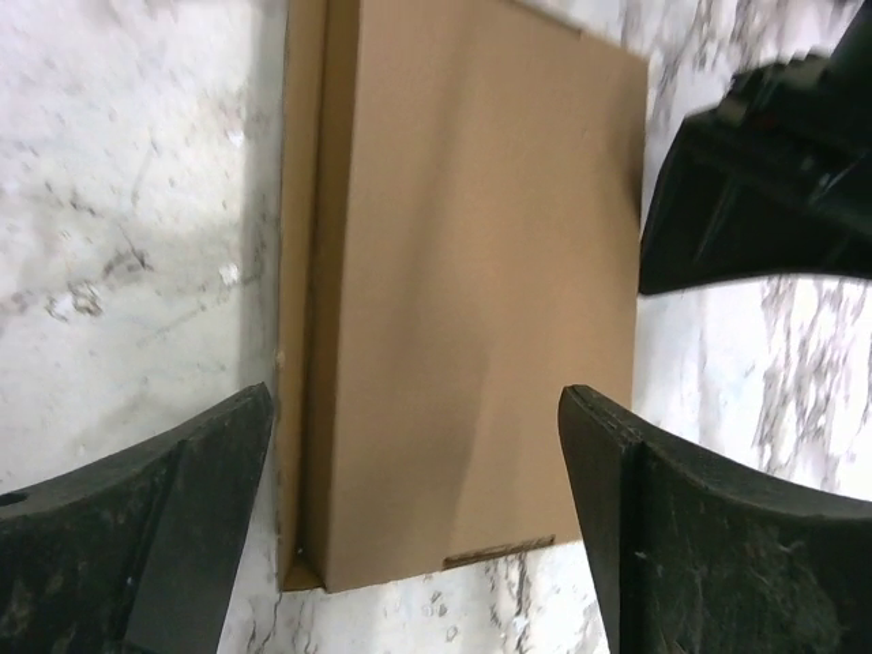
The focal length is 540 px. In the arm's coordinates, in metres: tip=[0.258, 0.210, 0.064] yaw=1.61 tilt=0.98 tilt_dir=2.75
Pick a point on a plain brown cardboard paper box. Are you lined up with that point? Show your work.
Plain brown cardboard paper box: pixel (465, 139)
Going straight down, the gripper lands at: (383, 387)
Gap right in the picture ≈ 0.030 m
Gap up in the picture ≈ 0.081 m
Picture right, in the arm's axes = (cos(yaw), sin(yaw)) = (cos(1.61), sin(1.61)) = (-0.039, 0.999)
Picture up, in the arm's axes = (-sin(yaw), cos(yaw)) = (-0.999, -0.039)
Move = gap right * picture right + gap up * picture up = 0.030 * (-0.039, 0.999) + 0.081 * (-0.999, -0.039) = (-0.082, 0.027) m
New position = tip + move = (0.258, 0.210) + (-0.082, 0.027) = (0.176, 0.237) m
Distance to move = sqrt((-0.082)^2 + 0.027^2) = 0.086 m
Lined up (within 0.02 m)? 0.086 >= 0.02, so no
